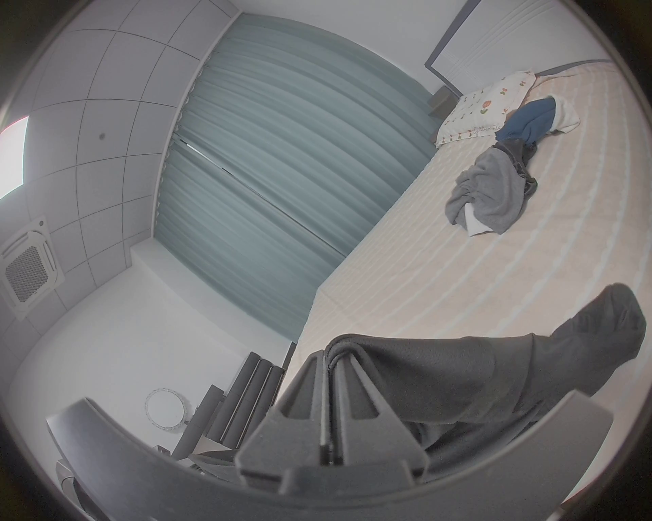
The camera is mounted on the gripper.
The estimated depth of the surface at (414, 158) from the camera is 4.2 ft.
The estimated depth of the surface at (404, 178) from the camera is 4.4 ft.
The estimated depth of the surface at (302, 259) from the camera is 6.1 ft.
